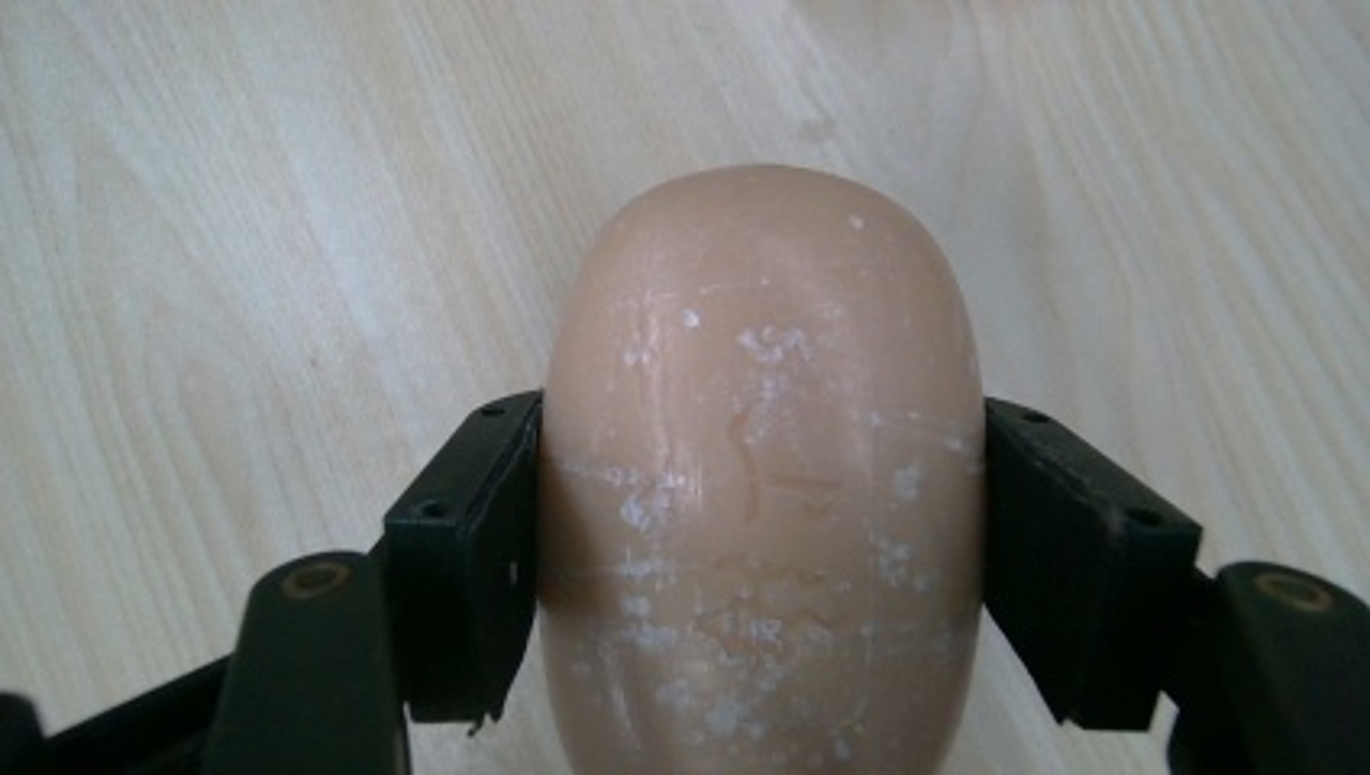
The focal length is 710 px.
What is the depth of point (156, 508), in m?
0.145
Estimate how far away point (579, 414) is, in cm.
7.9
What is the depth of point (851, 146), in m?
0.157
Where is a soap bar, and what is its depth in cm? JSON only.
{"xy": [764, 453], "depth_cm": 7.2}
